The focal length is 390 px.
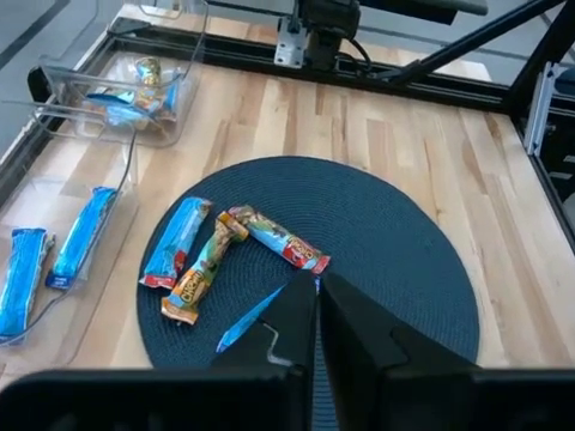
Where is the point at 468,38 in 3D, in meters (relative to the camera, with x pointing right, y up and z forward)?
(0.289, 0.281, 0.621)

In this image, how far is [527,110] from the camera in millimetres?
689

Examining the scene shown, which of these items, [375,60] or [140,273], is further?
[375,60]

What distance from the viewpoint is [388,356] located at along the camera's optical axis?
0.06 m

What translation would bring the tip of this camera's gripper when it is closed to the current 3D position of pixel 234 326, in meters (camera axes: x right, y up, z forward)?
(-0.060, -0.087, 0.264)

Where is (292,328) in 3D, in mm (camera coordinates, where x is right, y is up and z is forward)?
(1, -21, 70)

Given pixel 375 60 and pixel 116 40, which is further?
pixel 375 60

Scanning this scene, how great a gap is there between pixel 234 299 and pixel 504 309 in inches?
12.26

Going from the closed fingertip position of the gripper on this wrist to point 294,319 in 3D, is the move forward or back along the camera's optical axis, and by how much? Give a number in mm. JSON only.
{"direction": "back", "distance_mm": 35}

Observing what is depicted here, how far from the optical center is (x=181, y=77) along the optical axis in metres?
0.57

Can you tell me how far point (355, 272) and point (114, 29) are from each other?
0.60 m

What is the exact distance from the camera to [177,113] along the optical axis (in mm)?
567

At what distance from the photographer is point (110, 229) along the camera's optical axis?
0.44 m

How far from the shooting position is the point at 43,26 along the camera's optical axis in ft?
7.52

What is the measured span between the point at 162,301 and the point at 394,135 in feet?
1.44

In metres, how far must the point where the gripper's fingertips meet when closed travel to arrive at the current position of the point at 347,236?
0.38

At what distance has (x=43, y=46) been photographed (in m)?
2.17

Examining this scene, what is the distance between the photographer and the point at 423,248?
487 mm

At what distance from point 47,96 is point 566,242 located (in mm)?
758

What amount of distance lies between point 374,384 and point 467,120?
2.368 feet

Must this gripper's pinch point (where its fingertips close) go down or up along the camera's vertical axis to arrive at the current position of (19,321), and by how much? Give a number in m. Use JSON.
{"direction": "down", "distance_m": 0.075}

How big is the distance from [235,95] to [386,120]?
254mm

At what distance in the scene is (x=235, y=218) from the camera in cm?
45.4

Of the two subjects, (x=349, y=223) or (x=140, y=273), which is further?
(x=349, y=223)

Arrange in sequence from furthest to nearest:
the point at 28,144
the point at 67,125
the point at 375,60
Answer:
1. the point at 375,60
2. the point at 67,125
3. the point at 28,144

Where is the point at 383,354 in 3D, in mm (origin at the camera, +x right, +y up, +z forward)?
(15, -22, 62)

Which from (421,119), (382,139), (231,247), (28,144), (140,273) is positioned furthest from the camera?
(421,119)
